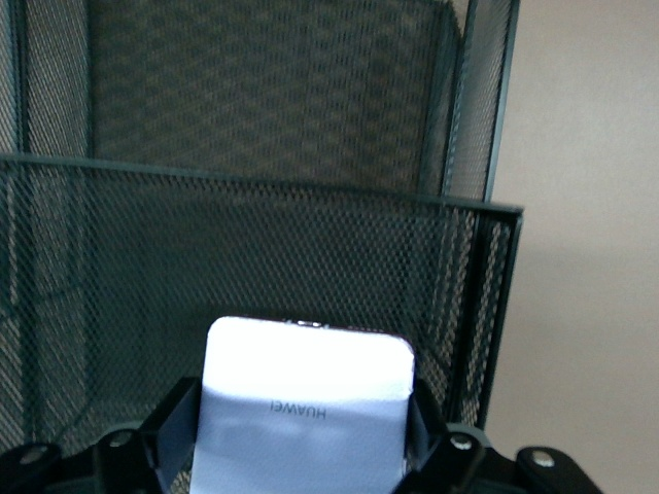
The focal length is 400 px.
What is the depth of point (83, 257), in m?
0.27
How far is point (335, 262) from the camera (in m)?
0.29
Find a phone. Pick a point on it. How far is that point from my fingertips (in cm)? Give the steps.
Where the fingertips would meet: pixel (305, 393), depth ≈ 16.4 cm
Phone: pixel (303, 411), depth ≈ 14.5 cm
Ahead = object depth - fingertip depth = 14.5 - 16.4 = -1.9 cm
Right of the fingertips ≈ 0.0 cm
Down from the fingertips ≈ 0.0 cm
Distance = sqrt(ahead^2 + right^2 + down^2) = sqrt((-1.9)^2 + 0.0^2 + 0.0^2) = 1.9 cm
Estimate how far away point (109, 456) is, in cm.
10.3
